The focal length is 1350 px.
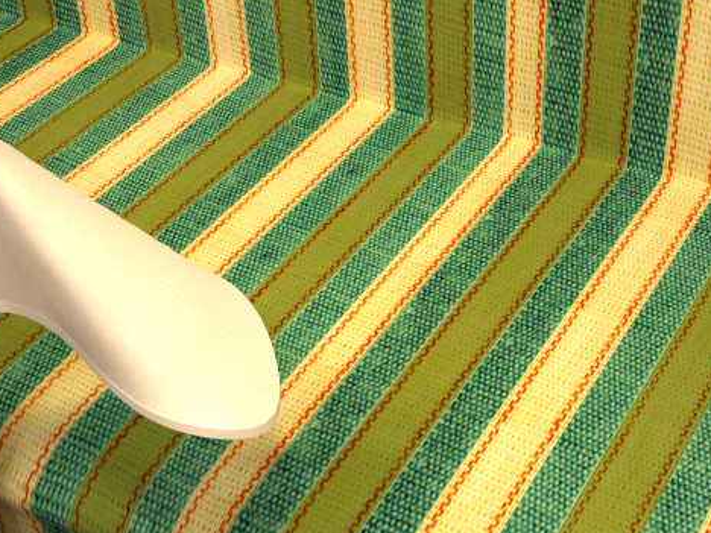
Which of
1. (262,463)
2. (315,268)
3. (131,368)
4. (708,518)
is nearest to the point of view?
(131,368)

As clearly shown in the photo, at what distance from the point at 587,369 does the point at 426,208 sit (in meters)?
0.29

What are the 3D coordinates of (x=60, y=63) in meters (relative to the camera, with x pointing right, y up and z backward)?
(-0.36, 0.24, -1.66)

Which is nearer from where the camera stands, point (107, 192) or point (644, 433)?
point (644, 433)

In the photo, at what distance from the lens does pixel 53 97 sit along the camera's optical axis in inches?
62.8

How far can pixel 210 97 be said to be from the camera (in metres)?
1.58

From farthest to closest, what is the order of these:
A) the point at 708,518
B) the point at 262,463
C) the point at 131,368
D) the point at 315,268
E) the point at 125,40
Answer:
1. the point at 125,40
2. the point at 315,268
3. the point at 262,463
4. the point at 708,518
5. the point at 131,368

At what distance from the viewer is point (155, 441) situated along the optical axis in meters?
1.12

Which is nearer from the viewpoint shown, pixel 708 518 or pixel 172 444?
pixel 708 518

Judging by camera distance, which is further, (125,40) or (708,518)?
(125,40)

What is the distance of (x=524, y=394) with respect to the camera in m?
1.14

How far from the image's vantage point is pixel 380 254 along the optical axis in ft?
4.30

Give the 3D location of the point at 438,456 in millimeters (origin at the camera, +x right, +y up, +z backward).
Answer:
(67, -154, -1084)

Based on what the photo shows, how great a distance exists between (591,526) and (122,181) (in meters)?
0.67

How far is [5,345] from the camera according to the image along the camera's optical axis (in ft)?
4.04

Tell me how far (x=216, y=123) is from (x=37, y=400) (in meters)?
0.47

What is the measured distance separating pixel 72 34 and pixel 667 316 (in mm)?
882

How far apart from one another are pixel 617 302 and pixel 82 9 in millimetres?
822

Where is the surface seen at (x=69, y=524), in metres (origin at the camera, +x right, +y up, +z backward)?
(-0.23, -0.21, -1.10)

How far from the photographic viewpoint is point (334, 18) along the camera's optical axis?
1.51 metres

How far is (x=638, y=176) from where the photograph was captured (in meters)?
1.40

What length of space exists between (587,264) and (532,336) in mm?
122

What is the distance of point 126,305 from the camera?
2.98ft
